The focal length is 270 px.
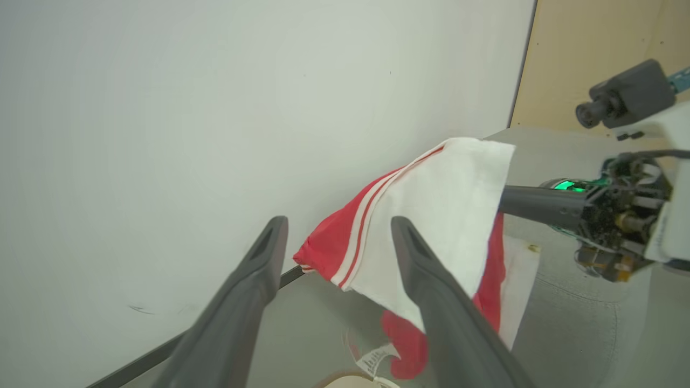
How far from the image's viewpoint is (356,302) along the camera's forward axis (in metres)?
0.78

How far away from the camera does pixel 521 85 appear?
1.64 metres

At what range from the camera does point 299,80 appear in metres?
0.67

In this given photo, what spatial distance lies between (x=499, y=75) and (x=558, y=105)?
436 millimetres

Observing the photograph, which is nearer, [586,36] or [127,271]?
[127,271]

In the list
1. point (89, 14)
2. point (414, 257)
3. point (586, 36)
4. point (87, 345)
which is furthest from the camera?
point (586, 36)

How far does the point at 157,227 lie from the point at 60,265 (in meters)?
0.17

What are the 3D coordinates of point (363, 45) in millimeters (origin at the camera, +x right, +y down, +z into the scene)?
(53, -407, 759)

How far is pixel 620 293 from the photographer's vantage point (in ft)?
1.17

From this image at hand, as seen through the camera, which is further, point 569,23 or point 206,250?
point 569,23

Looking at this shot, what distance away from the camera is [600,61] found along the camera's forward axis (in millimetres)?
1354

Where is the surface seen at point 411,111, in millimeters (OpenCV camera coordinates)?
(256, -290, 1019)

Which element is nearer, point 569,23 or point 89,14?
point 89,14

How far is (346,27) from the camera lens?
704mm

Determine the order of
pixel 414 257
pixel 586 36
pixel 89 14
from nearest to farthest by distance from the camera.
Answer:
pixel 414 257
pixel 89 14
pixel 586 36

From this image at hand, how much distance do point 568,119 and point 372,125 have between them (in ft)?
4.62

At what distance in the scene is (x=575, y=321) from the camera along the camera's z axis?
0.36m

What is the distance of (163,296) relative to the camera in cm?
59.9

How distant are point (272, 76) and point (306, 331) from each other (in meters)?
0.66

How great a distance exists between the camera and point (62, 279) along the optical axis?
46.1cm

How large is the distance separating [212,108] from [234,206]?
0.24 metres

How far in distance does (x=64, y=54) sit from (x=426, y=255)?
60.1 centimetres

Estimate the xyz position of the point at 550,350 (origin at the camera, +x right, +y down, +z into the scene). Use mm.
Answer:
(312, 249, 382)
